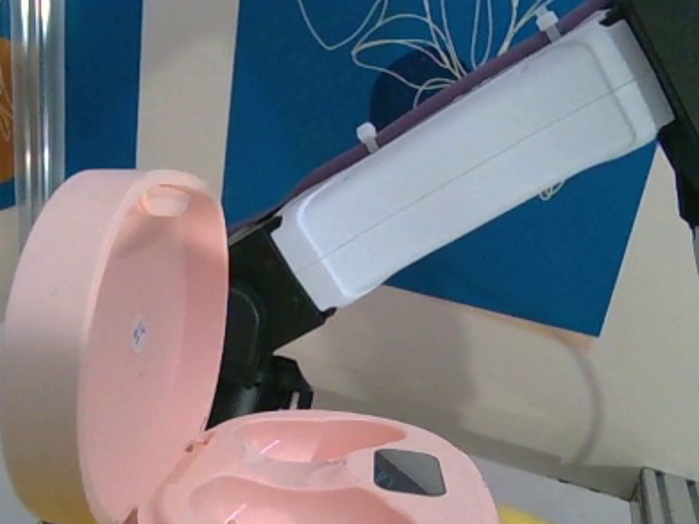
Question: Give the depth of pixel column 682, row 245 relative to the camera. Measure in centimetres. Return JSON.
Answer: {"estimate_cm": 65.7}

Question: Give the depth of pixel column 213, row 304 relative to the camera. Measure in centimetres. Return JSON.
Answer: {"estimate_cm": 10.5}

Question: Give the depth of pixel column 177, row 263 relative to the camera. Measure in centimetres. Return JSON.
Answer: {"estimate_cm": 9.4}

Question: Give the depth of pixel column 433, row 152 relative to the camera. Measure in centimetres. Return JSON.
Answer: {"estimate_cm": 31.8}

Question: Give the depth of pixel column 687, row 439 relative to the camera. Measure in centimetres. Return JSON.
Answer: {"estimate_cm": 70.3}

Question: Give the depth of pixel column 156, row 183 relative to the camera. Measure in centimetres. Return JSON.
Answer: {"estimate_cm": 7.8}

